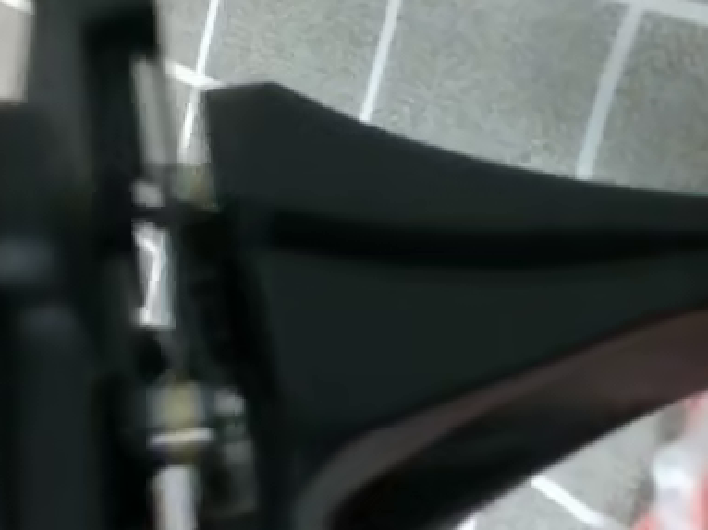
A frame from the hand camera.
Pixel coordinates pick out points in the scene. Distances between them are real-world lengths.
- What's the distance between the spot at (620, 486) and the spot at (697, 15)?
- About 7.2 cm
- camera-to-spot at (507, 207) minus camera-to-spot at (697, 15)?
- About -3.5 cm
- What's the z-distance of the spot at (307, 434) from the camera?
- About 10.7 cm
